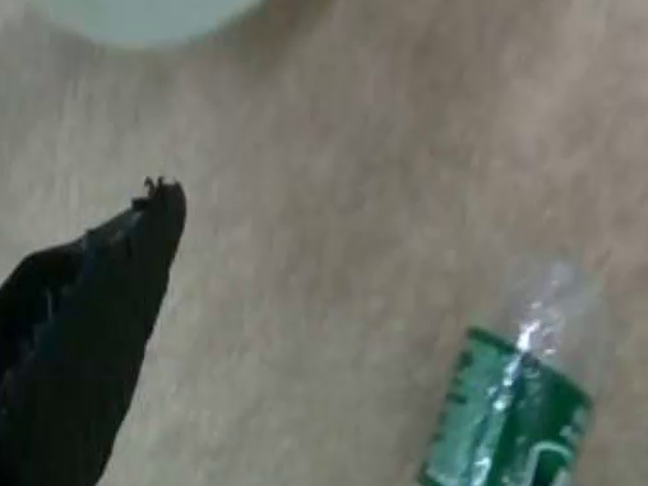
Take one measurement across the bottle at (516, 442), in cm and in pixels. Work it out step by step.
Physical span ≈ 5.4 cm
Opposite edges: (439, 422), (574, 457)
Span in pixels = √((574 - 439)² + (457 - 422)²) = 139 px
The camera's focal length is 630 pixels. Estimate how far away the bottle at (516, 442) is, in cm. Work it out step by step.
Depth = focal length · physical span / span in pixels = 630 · 5.4 / 139 = 24.5 cm
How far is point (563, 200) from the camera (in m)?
0.328
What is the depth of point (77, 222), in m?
0.373
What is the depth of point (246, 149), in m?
0.368
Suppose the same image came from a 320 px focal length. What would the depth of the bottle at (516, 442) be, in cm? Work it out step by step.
Depth = focal length · physical span / span in pixels = 320 · 5.4 / 139 = 12.4 cm
